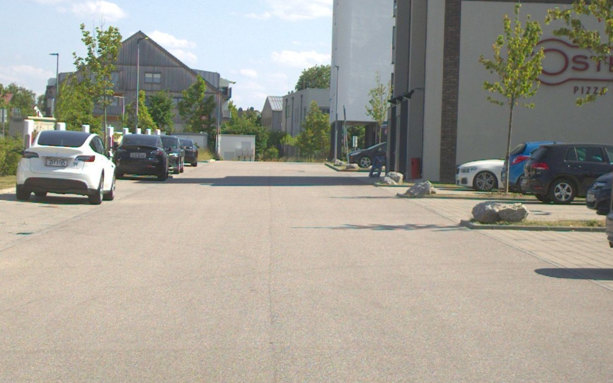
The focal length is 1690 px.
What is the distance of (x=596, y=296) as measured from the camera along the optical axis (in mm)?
15867

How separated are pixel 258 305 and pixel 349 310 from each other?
95 centimetres

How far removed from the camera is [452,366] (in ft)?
37.0

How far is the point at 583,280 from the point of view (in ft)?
57.9

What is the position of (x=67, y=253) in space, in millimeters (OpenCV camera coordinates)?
(-3068, 795, 21681)

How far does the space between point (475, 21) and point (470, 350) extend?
42940 mm

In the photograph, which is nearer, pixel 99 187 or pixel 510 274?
pixel 510 274

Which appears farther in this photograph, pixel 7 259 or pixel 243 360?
pixel 7 259

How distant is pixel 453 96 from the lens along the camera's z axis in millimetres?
54372

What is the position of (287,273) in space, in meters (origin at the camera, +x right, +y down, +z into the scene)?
(-0.20, 0.89, 18.59)

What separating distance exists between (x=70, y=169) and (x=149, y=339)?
83.1 ft

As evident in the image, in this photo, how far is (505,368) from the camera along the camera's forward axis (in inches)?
436

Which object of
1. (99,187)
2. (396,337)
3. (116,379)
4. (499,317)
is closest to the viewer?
(116,379)

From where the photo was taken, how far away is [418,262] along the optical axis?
20206mm

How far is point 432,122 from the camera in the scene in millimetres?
57816

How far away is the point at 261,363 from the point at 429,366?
1.11 m

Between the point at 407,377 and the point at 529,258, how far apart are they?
33.7 feet

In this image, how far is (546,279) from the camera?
1772cm

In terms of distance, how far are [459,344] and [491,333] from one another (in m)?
0.64

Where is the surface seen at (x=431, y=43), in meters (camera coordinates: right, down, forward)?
(4.27, -5.02, 57.79)

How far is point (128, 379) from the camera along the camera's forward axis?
34.9 feet

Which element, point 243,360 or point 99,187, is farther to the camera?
point 99,187

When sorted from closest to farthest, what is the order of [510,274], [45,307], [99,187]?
[45,307], [510,274], [99,187]
